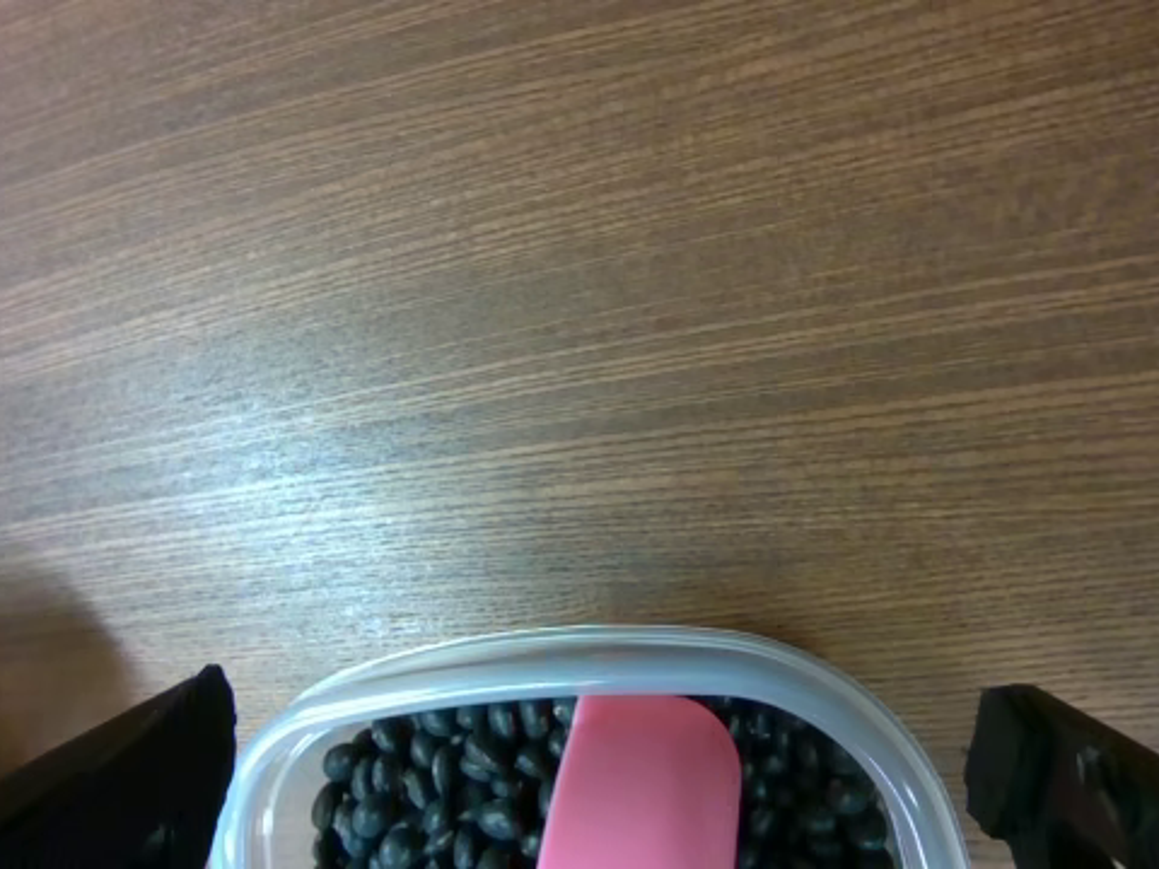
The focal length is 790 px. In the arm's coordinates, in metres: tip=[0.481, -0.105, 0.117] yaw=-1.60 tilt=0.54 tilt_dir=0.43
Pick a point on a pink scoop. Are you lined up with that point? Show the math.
Pink scoop: at (648, 788)
Spot straight below the gripper: (695, 627)
Gap right in the image: about -0.008 m
Gap up in the image: about -0.029 m
Image right, in the arm's axes = (cos(yaw), sin(yaw)) = (cos(-1.60), sin(-1.60)) = (-0.029, -1.000)
Image up, in the arm's axes = (-sin(yaw), cos(yaw)) = (1.000, -0.029)
Move = gap right * image right + gap up * image up = -0.008 * (-0.029, -1.000) + (-0.029) * (1.000, -0.029) = (-0.029, 0.009) m
Target = tip + move = (0.481, -0.105) + (-0.029, 0.009) = (0.452, -0.096) m
Length of the move = sqrt((-0.029)^2 + 0.009^2) = 0.030 m
Lined up (within 0.02 m)? 0.030 >= 0.02, so no
